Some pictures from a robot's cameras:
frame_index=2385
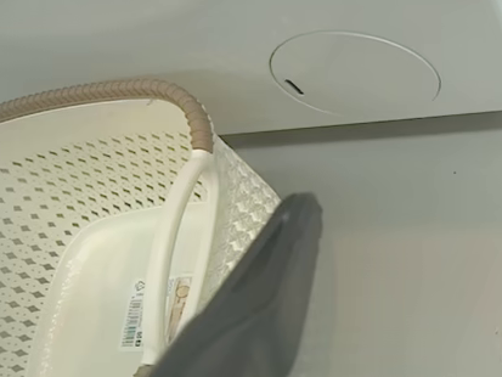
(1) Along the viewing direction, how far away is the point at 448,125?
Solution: ~16.2 in
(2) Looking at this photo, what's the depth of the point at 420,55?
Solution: ~12.7 in
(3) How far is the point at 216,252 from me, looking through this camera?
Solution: ~13.1 in
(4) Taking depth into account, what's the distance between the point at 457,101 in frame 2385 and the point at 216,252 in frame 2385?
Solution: ~6.7 in
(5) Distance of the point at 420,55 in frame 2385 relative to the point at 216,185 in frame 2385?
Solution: ~5.1 in
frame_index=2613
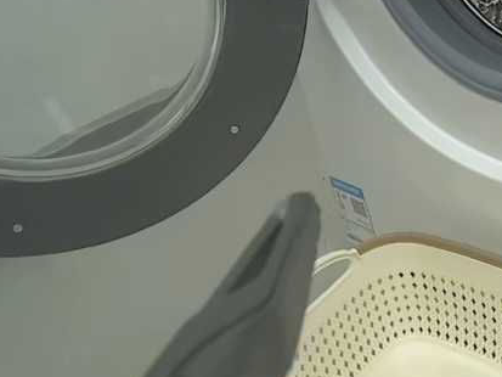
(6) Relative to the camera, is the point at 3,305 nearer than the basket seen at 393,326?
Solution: no
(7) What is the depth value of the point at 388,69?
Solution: ~23.1 in
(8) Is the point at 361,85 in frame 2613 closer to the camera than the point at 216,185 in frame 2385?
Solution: no
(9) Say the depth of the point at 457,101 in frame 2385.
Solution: ~14.2 in
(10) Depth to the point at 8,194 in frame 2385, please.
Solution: ~20.9 in
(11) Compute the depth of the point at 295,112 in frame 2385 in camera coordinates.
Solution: ~16.9 in
